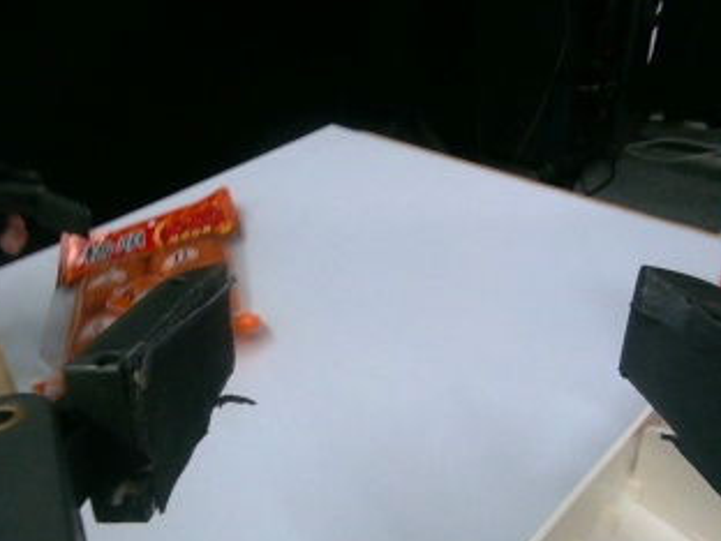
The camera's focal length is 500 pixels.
Prompt: Which sits closer to the camera, the spot at (497, 361) or the spot at (703, 209), in this frame?
Response: The spot at (497, 361)

Prompt: Given the spot at (400, 149) and the spot at (625, 61), return the one closer to the camera.
Response: The spot at (400, 149)

Prompt: How far into the scene is the spot at (662, 331), counting from the camera?
Response: 84 millimeters

Prompt: How far from the camera would you say the spot at (599, 317) is?
Response: 369 millimeters

Prompt: Estimate the distance between the camera and the spot at (357, 516).
Response: 278 millimeters

Prompt: Can you estimate how far the spot at (662, 331) is from the spot at (625, 61)?
Response: 1671 millimeters

